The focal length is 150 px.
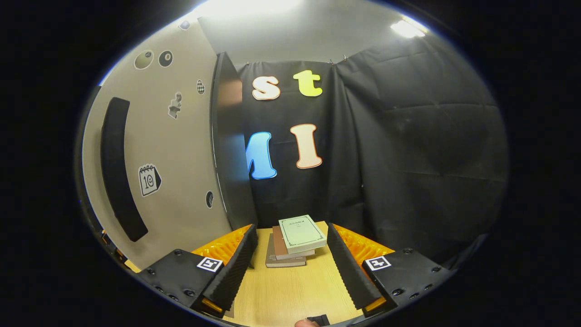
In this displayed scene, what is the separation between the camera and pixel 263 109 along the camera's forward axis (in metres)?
0.84

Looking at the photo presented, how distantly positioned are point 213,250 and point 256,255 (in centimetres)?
56.9

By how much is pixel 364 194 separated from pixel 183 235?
899mm

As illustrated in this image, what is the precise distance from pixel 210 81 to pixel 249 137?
1.732 ft

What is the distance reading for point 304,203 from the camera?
0.90 meters

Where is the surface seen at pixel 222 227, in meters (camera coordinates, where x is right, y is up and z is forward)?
(-0.181, -0.181, 0.321)

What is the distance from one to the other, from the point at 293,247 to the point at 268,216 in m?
0.44

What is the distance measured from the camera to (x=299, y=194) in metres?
0.89

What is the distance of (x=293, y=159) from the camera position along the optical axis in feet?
2.87

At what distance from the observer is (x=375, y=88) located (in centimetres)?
63.0

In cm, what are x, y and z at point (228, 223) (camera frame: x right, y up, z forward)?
(-18.1, -18.5, 36.2)

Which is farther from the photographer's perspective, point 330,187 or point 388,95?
point 330,187

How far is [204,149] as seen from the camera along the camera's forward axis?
0.30 m

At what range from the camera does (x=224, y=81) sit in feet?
1.18

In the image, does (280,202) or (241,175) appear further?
(280,202)

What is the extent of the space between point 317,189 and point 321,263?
1.827 feet

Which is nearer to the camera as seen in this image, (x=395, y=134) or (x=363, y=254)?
(x=363, y=254)

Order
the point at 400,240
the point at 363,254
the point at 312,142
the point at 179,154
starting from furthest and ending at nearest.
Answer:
the point at 312,142
the point at 400,240
the point at 179,154
the point at 363,254

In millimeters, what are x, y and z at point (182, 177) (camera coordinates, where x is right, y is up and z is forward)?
(-201, -23, 213)

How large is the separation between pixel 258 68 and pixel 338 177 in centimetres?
107.3

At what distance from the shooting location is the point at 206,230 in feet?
0.81

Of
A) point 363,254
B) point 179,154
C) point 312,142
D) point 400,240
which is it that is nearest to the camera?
point 363,254

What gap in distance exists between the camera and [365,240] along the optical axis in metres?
0.09
